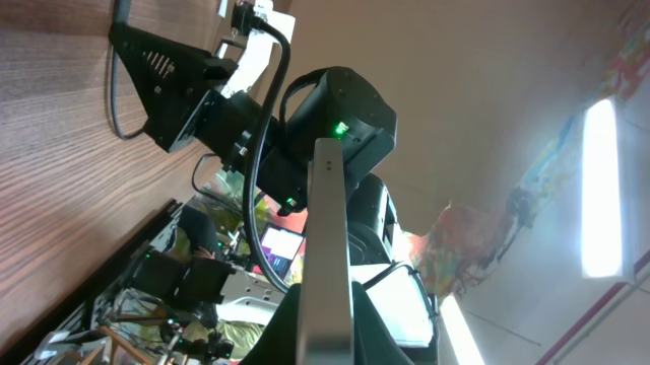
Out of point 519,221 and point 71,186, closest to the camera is point 71,186.
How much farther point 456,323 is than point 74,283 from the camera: 215 centimetres.
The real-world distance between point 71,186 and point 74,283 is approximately 16 centimetres.
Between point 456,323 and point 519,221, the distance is 99 centimetres.
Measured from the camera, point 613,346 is 208 centimetres away.
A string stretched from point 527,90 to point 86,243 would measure 97 centimetres.
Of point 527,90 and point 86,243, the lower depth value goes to point 86,243.
